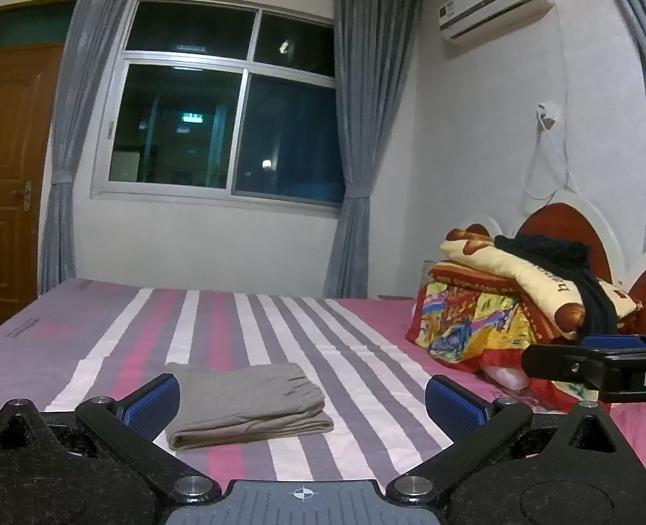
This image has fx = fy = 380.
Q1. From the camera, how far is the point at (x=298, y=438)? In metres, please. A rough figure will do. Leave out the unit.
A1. 0.6

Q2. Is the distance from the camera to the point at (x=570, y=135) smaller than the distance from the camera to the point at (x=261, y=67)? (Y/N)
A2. Y

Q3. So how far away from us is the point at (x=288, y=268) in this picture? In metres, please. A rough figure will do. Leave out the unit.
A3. 2.4

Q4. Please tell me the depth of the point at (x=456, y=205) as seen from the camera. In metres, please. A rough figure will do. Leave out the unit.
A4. 2.1

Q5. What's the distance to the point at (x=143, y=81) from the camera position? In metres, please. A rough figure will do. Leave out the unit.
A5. 2.0

